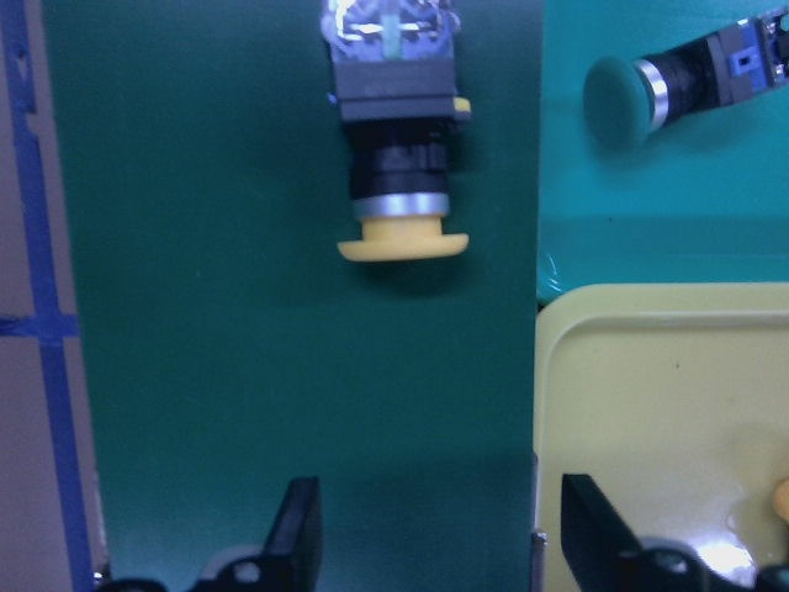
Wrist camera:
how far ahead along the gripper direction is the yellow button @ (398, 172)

1.0 centimetres

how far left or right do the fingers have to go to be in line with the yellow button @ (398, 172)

Left: 1.1 centimetres

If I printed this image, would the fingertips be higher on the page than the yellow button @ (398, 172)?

No

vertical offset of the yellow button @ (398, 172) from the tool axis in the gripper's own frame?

Up: 9.2 centimetres

